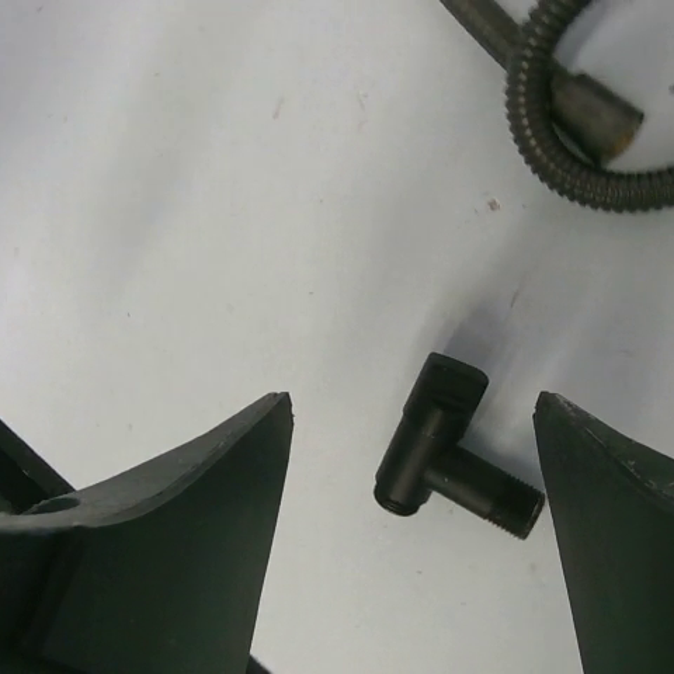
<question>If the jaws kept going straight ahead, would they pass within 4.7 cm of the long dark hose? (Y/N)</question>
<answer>N</answer>
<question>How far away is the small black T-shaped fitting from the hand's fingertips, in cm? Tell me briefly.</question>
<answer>6.5 cm, roughly.</answer>
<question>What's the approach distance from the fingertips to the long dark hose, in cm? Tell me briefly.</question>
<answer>About 10.5 cm along the axis.</answer>
